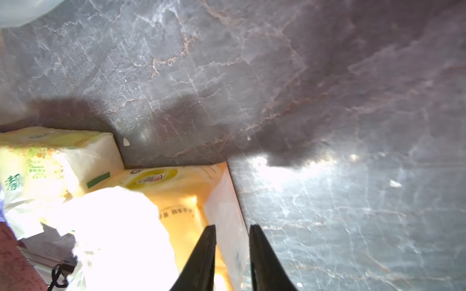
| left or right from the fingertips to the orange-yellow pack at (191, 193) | left |
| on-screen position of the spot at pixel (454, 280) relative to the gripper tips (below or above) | below |
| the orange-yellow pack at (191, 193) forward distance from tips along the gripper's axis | 1.2 cm |
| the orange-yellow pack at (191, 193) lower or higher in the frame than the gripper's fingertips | higher |
